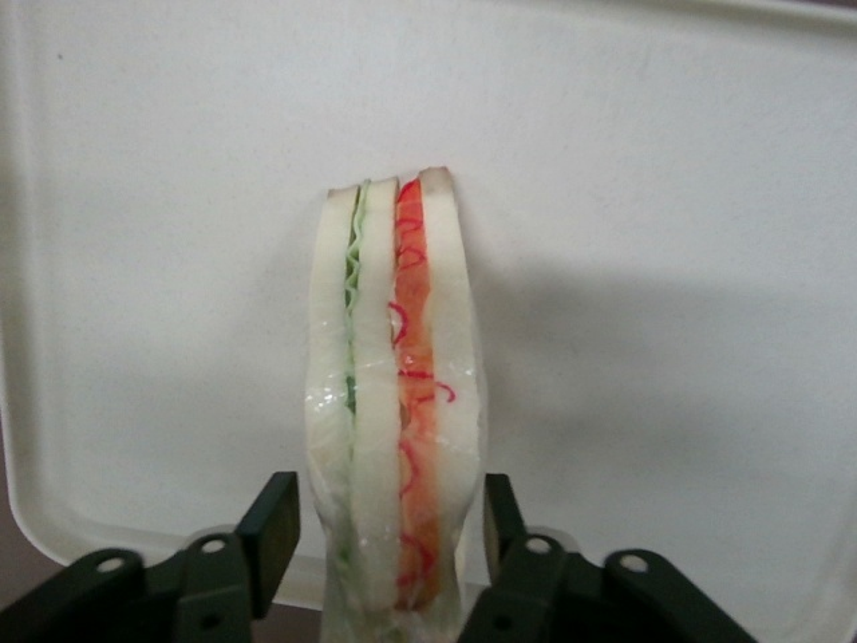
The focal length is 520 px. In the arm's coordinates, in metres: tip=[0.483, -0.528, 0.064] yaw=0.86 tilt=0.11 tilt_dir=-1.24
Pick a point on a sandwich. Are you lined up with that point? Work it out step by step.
Sandwich: at (394, 401)
Spot straight below the gripper: (393, 494)
Offset right in the picture ≈ 0.004 m
Offset up in the picture ≈ 0.039 m
Picture right, in the arm's axes = (cos(yaw), sin(yaw)) = (cos(0.86), sin(0.86)) = (0.652, 0.758)
Picture up, in the arm's axes = (-sin(yaw), cos(yaw)) = (-0.758, 0.652)
Move = offset right * picture right + offset up * picture up = 0.004 * (0.652, 0.758) + 0.039 * (-0.758, 0.652) = (-0.027, 0.028) m
New position = tip + move = (0.483, -0.528) + (-0.027, 0.028) = (0.456, -0.500) m
Length of the move = sqrt((-0.027)^2 + 0.028^2) = 0.039 m
Lined up (within 0.02 m)? 0.039 >= 0.02, so no
